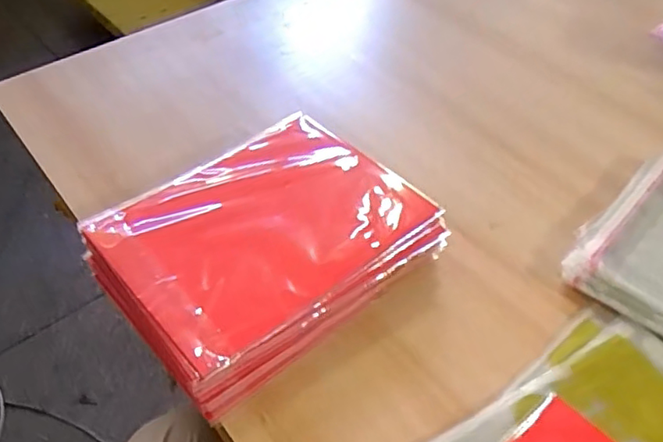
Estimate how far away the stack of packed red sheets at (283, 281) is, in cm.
60.9
